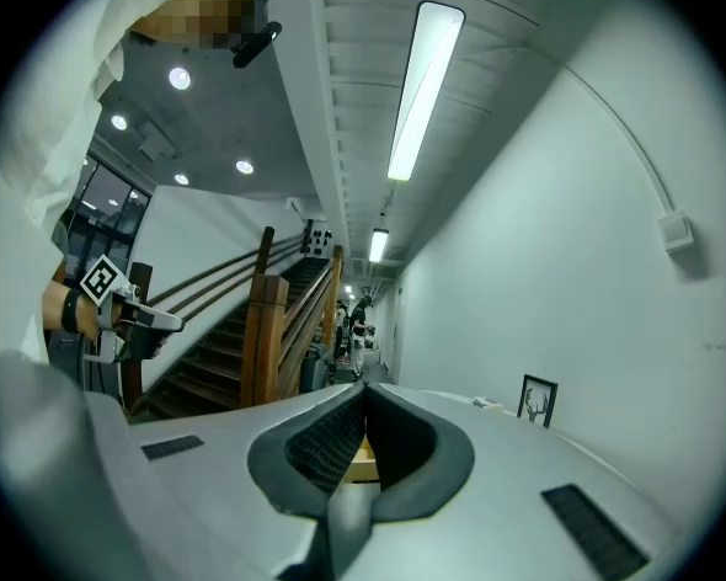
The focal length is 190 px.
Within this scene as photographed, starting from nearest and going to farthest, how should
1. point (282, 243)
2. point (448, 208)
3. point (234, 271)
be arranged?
point (448, 208) < point (234, 271) < point (282, 243)

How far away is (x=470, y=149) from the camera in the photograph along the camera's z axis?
3.898 feet

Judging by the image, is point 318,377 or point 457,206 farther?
point 318,377

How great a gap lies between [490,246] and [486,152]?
2.329ft

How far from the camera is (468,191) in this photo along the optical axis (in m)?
1.266

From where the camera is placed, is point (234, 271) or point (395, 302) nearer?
point (234, 271)

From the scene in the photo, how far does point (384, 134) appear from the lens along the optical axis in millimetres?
1282

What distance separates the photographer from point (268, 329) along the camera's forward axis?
909 millimetres

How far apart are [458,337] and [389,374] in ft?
9.250

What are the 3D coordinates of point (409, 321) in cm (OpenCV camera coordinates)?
(69.5, 47.4, 272.0)

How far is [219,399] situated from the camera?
1.246 meters

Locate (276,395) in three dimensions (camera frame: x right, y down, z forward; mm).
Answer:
(-524, 628, 970)

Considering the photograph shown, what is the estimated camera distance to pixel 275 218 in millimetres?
3517

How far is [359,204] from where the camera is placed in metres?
2.326

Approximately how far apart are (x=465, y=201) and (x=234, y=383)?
8.551ft

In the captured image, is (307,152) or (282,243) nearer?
(307,152)

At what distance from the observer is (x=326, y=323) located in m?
2.889

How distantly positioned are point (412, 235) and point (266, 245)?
262.4 centimetres

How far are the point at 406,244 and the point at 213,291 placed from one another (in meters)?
3.145

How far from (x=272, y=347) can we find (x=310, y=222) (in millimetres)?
4823

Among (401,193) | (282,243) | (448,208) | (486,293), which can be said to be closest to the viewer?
(486,293)

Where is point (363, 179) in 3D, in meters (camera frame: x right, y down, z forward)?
(0.001, -1.212, 1.848)

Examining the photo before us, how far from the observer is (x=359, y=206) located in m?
2.355
